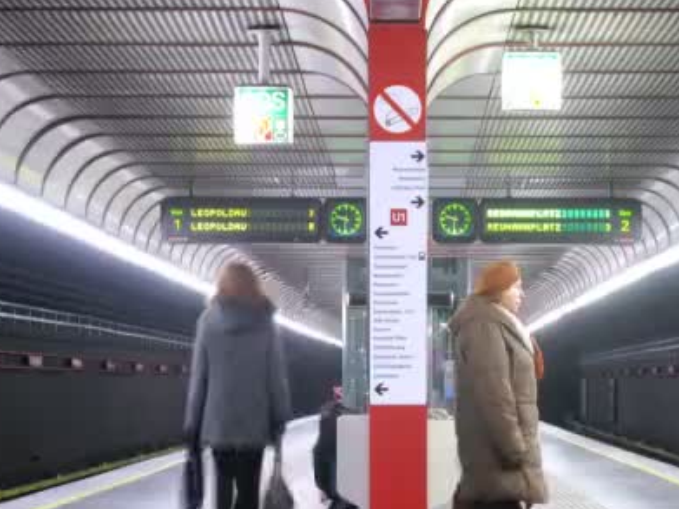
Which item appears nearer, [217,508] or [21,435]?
[217,508]

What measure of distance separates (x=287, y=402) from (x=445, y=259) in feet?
47.6

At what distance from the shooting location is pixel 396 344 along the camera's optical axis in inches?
269

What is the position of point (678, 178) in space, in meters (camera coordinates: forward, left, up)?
(17.42, -4.67, 1.06)

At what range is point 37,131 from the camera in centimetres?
1360

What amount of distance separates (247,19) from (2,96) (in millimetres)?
3354

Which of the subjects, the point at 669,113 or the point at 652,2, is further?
the point at 669,113

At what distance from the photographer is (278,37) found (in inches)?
417

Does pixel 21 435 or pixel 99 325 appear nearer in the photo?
pixel 21 435

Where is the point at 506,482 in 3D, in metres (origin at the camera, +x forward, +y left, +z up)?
(4.83, -0.64, -0.87)

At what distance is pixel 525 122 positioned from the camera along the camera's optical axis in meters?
14.3

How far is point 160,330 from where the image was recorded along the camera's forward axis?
76.0 ft

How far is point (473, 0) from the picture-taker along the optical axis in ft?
31.3

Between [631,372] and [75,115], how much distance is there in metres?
17.2

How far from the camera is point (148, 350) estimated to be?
2186 cm

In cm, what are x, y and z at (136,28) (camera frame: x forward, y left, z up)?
(1040, 164, 183)

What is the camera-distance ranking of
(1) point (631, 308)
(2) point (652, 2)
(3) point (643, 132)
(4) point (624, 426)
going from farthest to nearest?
1. (4) point (624, 426)
2. (1) point (631, 308)
3. (3) point (643, 132)
4. (2) point (652, 2)

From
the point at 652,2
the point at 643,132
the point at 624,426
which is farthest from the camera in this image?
the point at 624,426

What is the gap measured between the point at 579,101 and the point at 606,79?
3.37 feet

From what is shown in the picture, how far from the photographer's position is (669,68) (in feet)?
38.3

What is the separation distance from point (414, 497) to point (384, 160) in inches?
72.9

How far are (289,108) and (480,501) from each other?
262 inches

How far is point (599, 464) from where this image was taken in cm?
1705
